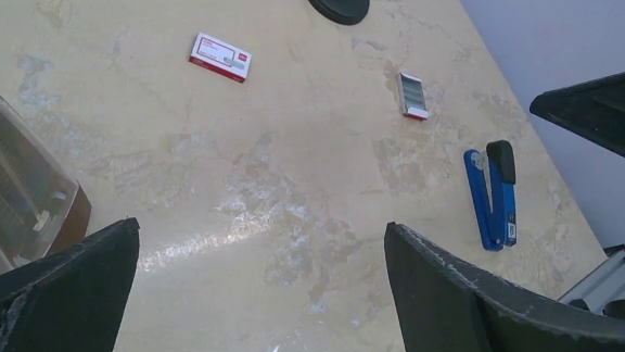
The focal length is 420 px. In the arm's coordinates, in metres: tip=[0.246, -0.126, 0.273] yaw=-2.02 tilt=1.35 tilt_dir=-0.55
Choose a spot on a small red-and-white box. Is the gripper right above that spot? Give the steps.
Small red-and-white box: pixel (220, 58)
Going straight down, the gripper lands at: (147, 318)
Error right in the image: about 0.041 m
Error up in the image: about 0.286 m
Image right, in the arm's axes = (cos(yaw), sin(yaw)) = (cos(-2.02), sin(-2.02)) = (-0.434, -0.901)
Image up, in the arm's axes = (-sin(yaw), cos(yaw)) = (0.901, -0.434)
Move = error right * image right + error up * image up = 0.041 * (-0.434, -0.901) + 0.286 * (0.901, -0.434) = (0.240, -0.161) m
Target = tip + move = (0.246, -0.126) + (0.240, -0.161) = (0.486, -0.287) m
Distance to move = sqrt(0.240^2 + (-0.161)^2) = 0.289 m
Lined up (within 0.02 m)? 0.289 >= 0.02, so no
